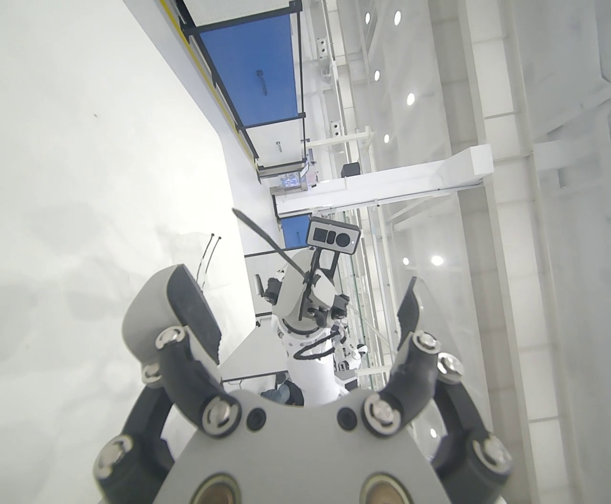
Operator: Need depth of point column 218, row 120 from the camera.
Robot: ~248.6 cm
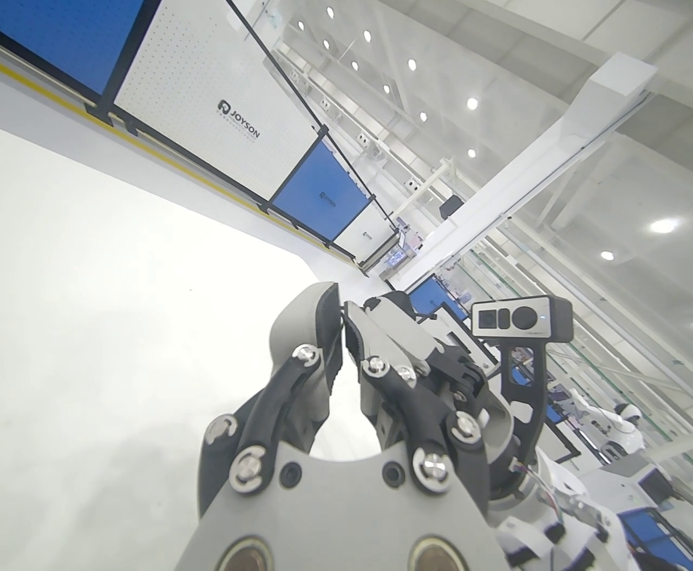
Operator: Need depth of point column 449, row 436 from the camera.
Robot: ~7.1 cm
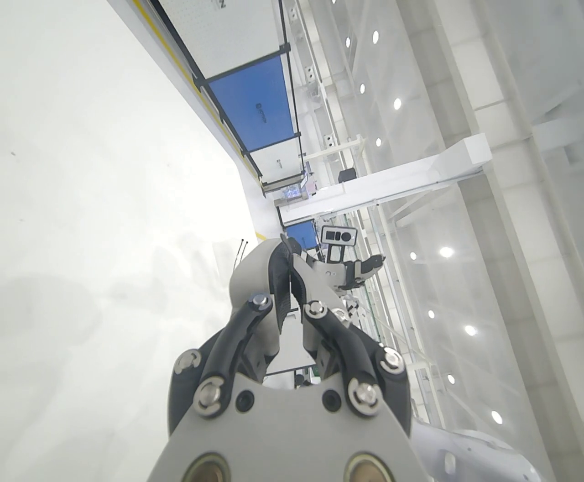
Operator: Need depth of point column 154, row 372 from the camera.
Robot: ~22.0 cm
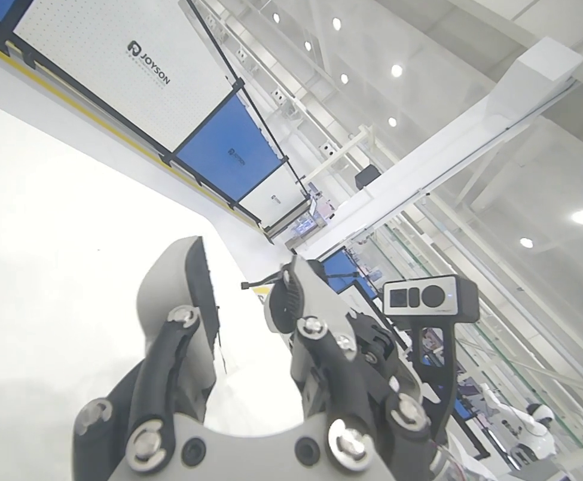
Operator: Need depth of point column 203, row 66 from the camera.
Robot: ~212.3 cm
